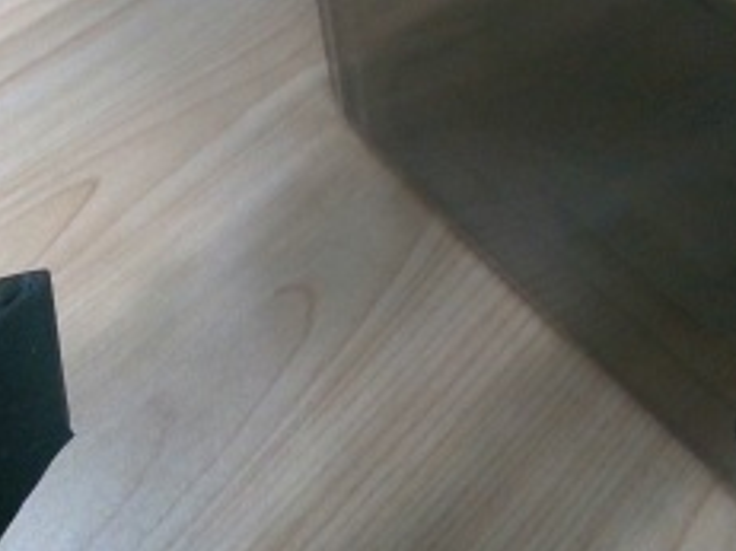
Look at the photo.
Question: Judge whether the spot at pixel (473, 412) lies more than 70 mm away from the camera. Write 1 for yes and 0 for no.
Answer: 1

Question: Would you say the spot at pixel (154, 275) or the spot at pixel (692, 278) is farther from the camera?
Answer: The spot at pixel (154, 275)

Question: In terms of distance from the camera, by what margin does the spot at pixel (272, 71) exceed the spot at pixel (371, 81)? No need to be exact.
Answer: 36 mm

